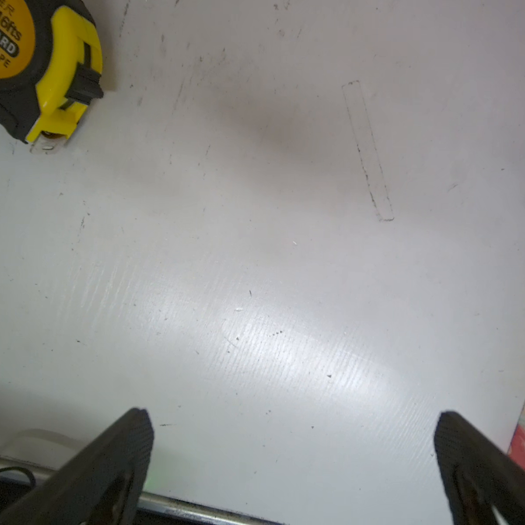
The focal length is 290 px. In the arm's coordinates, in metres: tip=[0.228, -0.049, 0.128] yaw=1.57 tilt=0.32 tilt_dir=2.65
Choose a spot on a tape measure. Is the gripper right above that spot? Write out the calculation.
Tape measure: at (19, 51)
Spot straight below the gripper: (265, 305)
Offset right in the image ≈ -0.114 m
Offset up in the image ≈ 0.135 m
Image right, in the arm's axes = (cos(yaw), sin(yaw)) = (cos(1.57), sin(1.57)) = (0.001, 1.000)
Image up, in the arm's axes = (-sin(yaw), cos(yaw)) = (-1.000, 0.001)
Move = offset right * image right + offset up * image up = -0.114 * (0.001, 1.000) + 0.135 * (-1.000, 0.001) = (-0.135, -0.114) m
Goal = tip + move = (0.228, -0.049) + (-0.135, -0.114) = (0.093, -0.163) m
Length of the move = sqrt((-0.135)^2 + (-0.114)^2) = 0.177 m
Lined up (within 0.02 m)? 0.177 >= 0.02, so no
